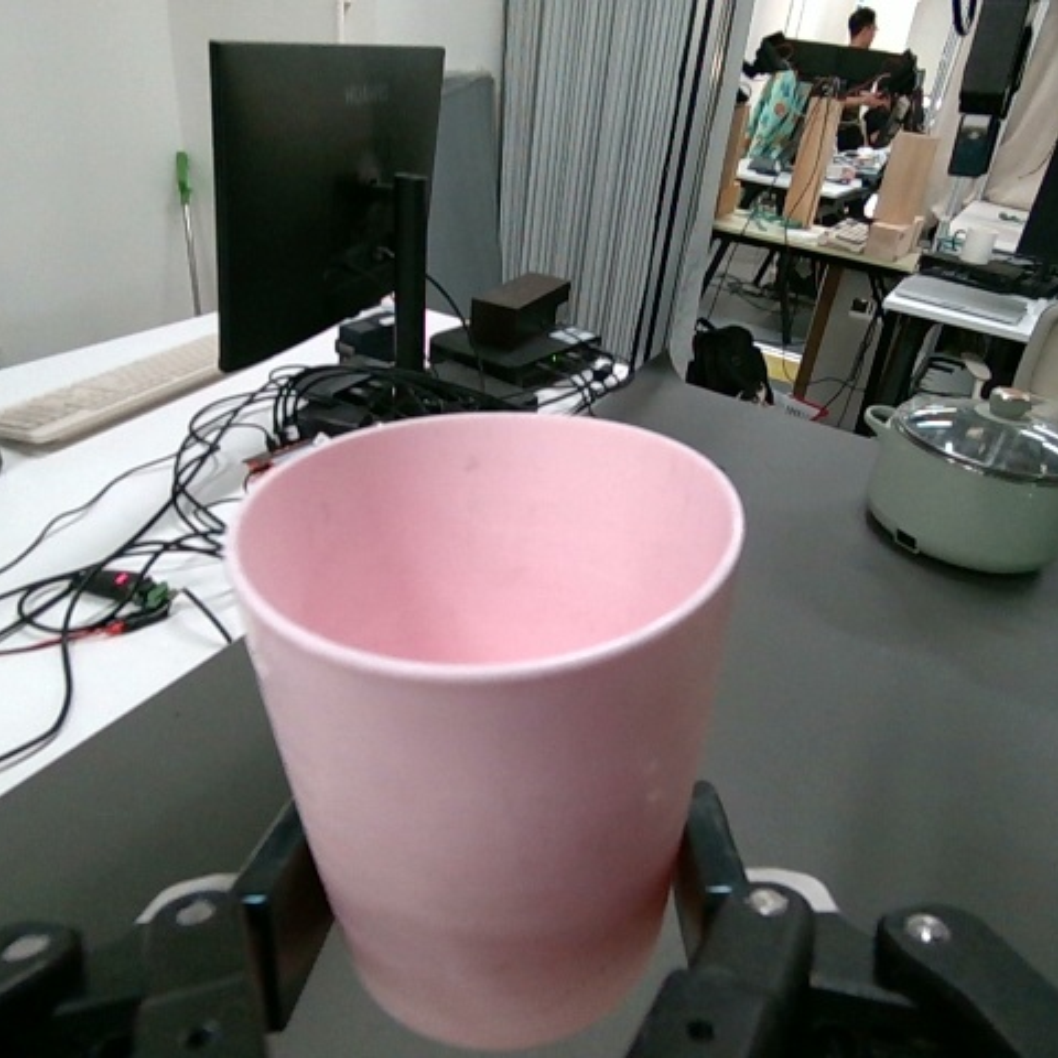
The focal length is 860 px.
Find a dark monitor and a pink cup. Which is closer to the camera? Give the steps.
Dark monitor: pixel (318, 122), depth ~ 91.6 cm
Pink cup: pixel (483, 596), depth ~ 15.6 cm
Comparison: 15.6 < 91.6
Closer to the camera: pink cup
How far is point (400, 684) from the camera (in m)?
0.086
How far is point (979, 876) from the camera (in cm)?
63.4
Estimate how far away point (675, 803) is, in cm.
11.7
